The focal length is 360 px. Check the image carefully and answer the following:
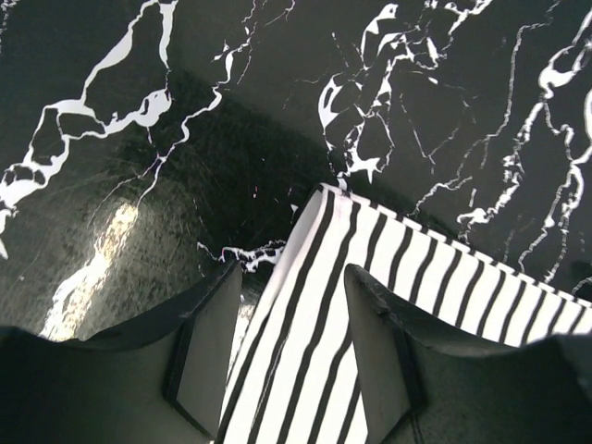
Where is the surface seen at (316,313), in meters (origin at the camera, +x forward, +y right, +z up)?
(0.204, 0.011, -0.050)

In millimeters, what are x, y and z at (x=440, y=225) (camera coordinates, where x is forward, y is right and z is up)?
(217, 87, 0)

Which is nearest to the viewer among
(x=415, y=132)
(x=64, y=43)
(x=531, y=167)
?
(x=64, y=43)

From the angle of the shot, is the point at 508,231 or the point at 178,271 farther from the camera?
the point at 508,231

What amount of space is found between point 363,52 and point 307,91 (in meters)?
0.038

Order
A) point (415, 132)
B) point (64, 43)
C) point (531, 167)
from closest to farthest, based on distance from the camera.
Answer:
point (64, 43), point (415, 132), point (531, 167)

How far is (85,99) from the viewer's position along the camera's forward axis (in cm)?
16.5

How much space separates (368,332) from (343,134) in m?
0.123

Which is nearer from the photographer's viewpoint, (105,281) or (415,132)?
(105,281)

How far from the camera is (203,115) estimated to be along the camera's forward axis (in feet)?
0.585

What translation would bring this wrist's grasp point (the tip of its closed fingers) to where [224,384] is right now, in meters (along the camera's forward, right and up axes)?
(-0.030, -0.022, -0.034)

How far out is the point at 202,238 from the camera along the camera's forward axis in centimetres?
18.5

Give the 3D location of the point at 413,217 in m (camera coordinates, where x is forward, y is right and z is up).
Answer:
(0.212, 0.069, 0.004)

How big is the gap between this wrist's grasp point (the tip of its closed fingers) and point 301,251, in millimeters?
49

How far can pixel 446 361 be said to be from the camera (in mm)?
51

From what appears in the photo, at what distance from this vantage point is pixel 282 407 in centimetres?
20.6

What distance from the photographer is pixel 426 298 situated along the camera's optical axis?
22.1 cm

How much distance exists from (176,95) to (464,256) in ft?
0.619

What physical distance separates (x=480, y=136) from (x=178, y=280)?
0.193 meters

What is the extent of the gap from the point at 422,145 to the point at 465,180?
37mm

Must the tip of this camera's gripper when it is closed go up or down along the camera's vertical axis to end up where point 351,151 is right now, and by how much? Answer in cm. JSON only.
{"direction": "up", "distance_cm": 6.0}

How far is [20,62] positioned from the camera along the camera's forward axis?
15.8cm

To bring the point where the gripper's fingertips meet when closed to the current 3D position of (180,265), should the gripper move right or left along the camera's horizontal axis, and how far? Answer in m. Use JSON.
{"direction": "left", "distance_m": 0.058}

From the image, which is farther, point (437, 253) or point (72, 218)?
point (437, 253)

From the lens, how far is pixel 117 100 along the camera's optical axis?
0.168m

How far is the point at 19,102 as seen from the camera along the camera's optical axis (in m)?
0.159
